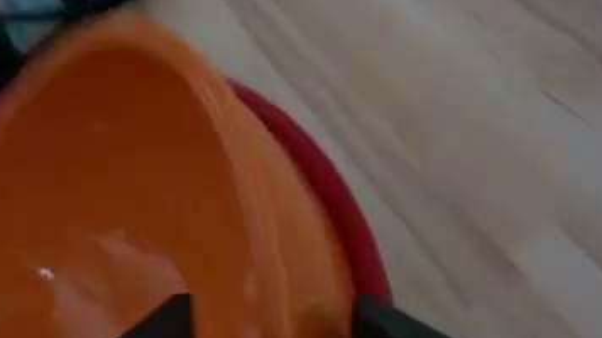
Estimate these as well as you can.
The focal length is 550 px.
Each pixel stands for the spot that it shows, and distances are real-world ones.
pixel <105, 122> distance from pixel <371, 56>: 17.4 centimeters
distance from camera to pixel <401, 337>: 8.6 centimeters
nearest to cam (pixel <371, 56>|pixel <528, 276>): Pixel <528, 276>
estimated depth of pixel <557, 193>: 24.1 centimeters
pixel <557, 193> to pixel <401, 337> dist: 17.9 centimeters
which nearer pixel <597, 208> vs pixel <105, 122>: Pixel <105, 122>
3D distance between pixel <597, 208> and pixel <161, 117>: 17.4 centimeters
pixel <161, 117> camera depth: 17.2 centimeters
